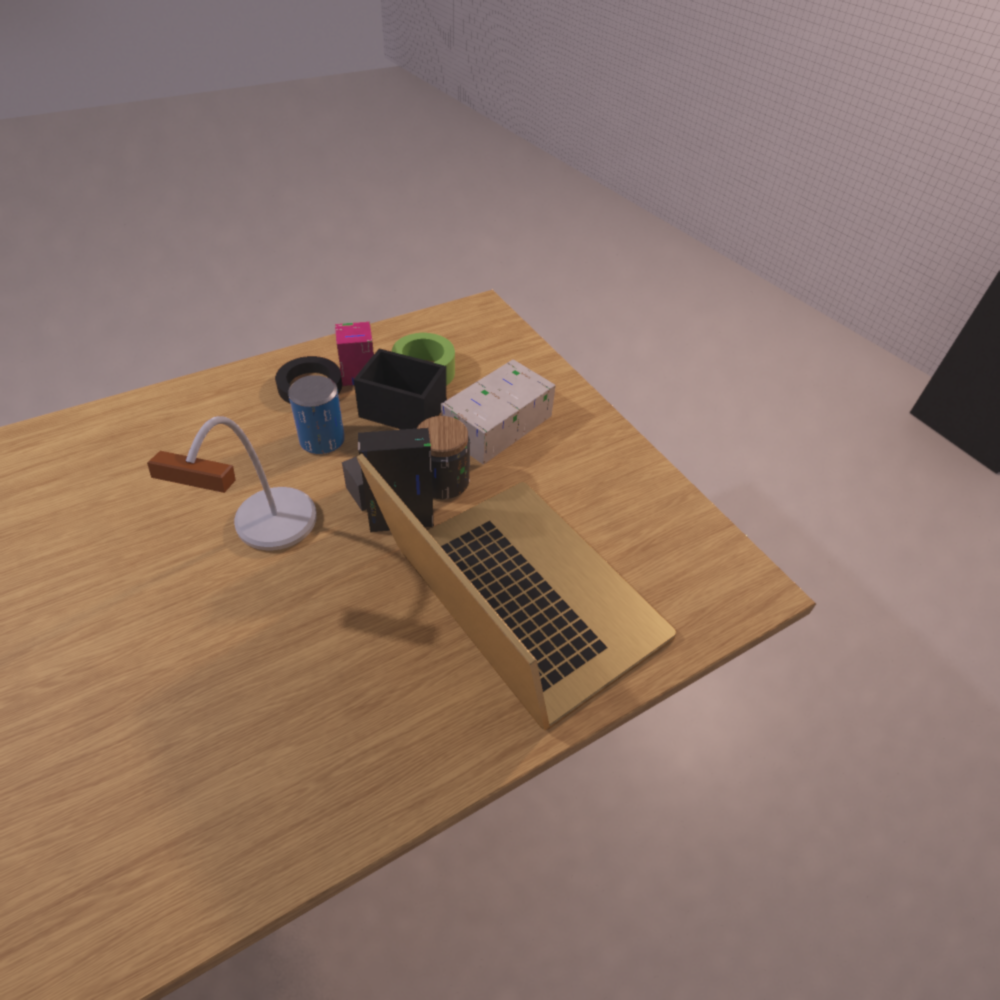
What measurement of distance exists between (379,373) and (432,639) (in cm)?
51.6

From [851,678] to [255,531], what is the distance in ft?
5.512

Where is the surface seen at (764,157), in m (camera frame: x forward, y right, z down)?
(3.092, 1.165, -1.509)

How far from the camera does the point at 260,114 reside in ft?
14.443

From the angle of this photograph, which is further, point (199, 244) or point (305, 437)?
point (199, 244)

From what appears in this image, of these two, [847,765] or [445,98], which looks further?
[445,98]

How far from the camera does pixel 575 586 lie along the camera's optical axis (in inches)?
38.56

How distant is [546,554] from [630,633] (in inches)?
6.56

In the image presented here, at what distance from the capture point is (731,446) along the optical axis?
2.552 metres

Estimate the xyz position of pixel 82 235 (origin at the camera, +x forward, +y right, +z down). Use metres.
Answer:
(3.325, -1.978, -1.253)

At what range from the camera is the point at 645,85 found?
3445 millimetres

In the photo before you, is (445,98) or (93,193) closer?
(93,193)

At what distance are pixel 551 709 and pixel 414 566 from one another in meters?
0.278

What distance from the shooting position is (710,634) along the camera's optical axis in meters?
0.952

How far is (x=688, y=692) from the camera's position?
1890 mm

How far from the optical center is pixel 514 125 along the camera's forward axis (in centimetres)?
435.9

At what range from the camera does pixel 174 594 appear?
95.4 cm
